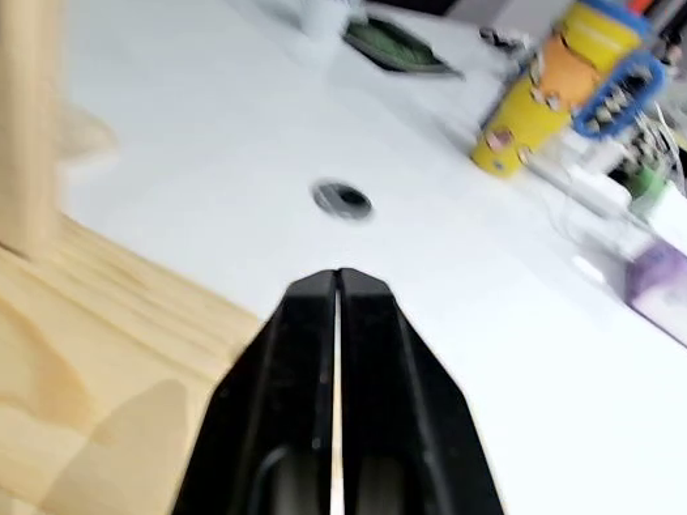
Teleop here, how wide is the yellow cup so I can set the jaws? Something like 0.074 meters.
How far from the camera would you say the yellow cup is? About 0.392 meters from the camera.
